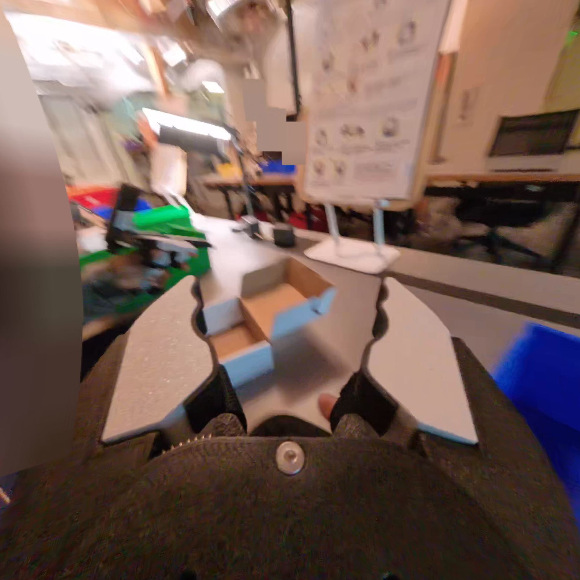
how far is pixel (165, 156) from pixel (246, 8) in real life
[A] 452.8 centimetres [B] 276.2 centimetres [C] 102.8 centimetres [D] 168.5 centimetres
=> [A]
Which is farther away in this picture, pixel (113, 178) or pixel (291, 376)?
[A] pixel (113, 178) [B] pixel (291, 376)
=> [A]
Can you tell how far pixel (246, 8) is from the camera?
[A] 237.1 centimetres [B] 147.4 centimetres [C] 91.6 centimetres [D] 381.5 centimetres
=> [D]
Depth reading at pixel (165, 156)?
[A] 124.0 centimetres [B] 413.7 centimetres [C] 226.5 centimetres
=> [A]
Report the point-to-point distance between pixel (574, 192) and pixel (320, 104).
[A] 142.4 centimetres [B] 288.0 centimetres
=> [A]
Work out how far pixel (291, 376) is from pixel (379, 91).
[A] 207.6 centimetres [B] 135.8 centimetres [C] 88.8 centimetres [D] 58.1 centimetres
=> [D]
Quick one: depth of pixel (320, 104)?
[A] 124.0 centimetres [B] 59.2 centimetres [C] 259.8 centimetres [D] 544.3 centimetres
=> [B]
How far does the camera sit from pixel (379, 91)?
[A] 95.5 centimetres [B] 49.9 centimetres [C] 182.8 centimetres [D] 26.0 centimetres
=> [B]
